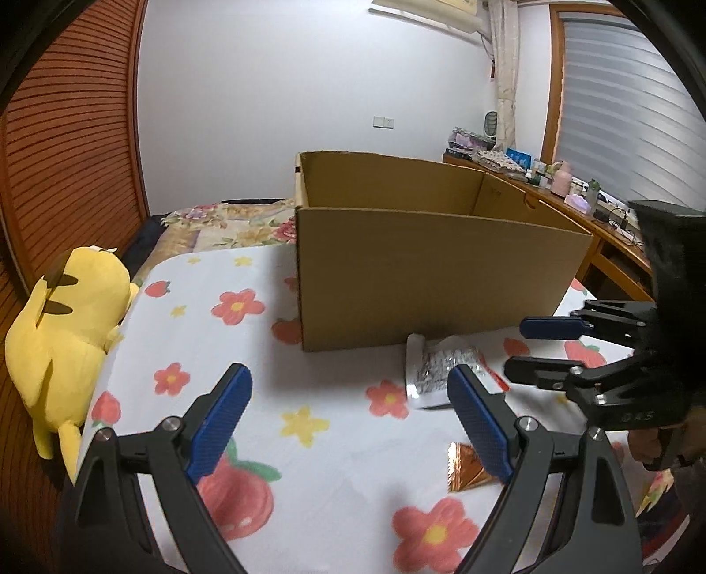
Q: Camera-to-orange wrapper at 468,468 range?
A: 0.140 m.
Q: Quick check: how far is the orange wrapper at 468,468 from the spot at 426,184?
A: 0.370 m.
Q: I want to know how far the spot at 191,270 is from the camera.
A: 0.301 m.
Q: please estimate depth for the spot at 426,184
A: 0.378 m.
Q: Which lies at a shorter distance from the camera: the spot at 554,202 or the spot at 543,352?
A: The spot at 543,352.
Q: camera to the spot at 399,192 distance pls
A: 0.379 m.
